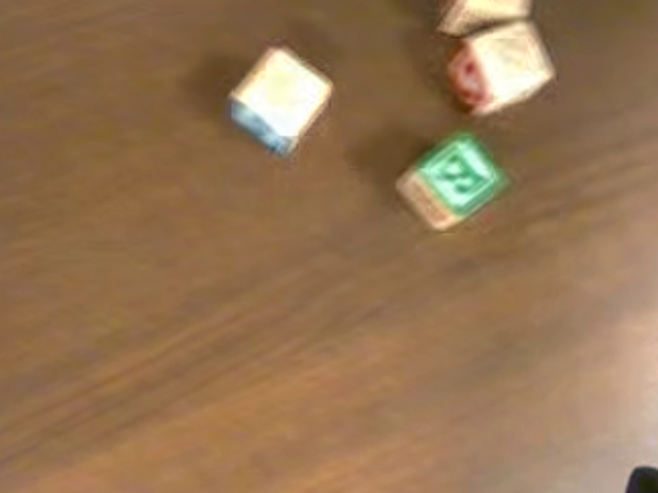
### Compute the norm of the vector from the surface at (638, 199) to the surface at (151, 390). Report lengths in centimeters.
About 25.9 centimeters

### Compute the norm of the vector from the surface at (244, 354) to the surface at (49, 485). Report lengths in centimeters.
About 10.4 centimeters

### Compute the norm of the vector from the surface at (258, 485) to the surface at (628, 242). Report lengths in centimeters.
About 21.8 centimeters

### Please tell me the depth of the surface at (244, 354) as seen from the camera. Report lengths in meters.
About 0.304 meters

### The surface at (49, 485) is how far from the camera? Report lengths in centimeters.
About 28.3 centimeters

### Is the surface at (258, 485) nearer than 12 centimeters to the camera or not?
No

